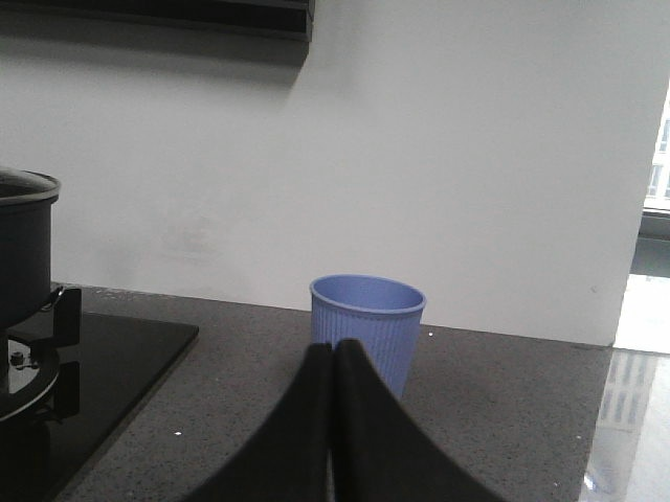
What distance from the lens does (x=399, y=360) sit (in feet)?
1.192

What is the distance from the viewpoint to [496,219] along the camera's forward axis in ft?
1.964

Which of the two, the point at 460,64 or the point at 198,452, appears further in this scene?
the point at 460,64

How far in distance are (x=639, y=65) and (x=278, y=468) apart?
62.1 centimetres

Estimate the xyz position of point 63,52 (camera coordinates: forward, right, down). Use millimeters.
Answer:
(568, -293, -203)

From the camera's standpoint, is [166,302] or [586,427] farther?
[166,302]

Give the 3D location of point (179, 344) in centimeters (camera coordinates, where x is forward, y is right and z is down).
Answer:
(48.3, -14.2, 9.9)

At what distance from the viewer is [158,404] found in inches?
15.47

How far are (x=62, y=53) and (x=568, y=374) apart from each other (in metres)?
0.636

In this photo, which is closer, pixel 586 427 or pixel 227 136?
pixel 586 427

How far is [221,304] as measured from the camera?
24.32 inches

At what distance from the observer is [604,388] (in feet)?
1.674

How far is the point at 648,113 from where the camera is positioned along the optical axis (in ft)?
1.829

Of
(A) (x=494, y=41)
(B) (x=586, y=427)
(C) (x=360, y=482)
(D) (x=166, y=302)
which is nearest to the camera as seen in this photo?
(C) (x=360, y=482)

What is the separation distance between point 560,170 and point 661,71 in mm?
139

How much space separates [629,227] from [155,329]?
1.730ft

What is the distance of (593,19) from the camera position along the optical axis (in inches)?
21.14

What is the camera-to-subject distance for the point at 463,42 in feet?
1.816

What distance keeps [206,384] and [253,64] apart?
1.125 ft

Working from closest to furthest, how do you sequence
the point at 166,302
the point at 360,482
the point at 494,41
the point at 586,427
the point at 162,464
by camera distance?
the point at 360,482 → the point at 162,464 → the point at 586,427 → the point at 494,41 → the point at 166,302

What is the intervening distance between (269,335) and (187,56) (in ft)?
1.037

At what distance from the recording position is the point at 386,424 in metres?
0.075

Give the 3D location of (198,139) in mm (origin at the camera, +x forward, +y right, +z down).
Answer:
(589, -152, -113)
